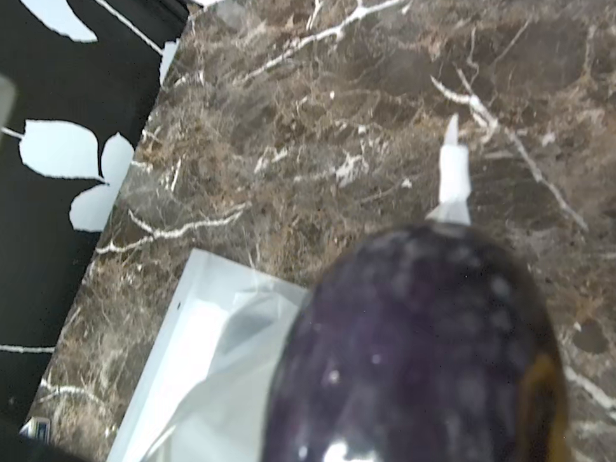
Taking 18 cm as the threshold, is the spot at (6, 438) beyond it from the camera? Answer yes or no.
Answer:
No
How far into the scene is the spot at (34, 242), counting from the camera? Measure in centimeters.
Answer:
I'd estimate 61.4 cm.
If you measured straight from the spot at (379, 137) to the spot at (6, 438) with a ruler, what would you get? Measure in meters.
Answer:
My estimate is 0.292 m.
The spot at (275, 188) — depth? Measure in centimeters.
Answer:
It's 40.8 cm away.
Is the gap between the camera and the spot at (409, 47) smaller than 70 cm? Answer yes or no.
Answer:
Yes
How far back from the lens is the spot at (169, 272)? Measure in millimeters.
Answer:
473 mm or so.
